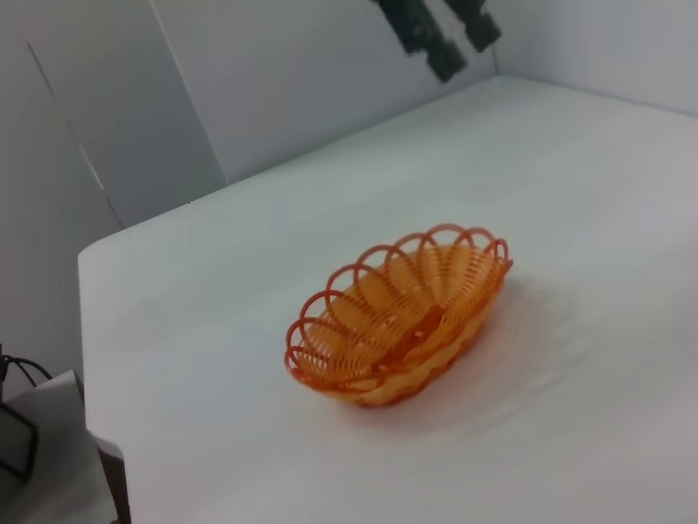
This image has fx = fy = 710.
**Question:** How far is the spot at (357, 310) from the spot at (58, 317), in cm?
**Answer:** 95.5 cm

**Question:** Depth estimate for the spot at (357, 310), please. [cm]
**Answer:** 51.1 cm

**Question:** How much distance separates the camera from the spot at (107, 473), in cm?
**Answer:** 81.5 cm

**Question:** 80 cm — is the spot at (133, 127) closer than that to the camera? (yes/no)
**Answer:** no

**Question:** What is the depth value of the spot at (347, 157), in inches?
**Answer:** 34.4 in

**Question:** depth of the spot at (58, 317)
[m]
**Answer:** 1.301 m

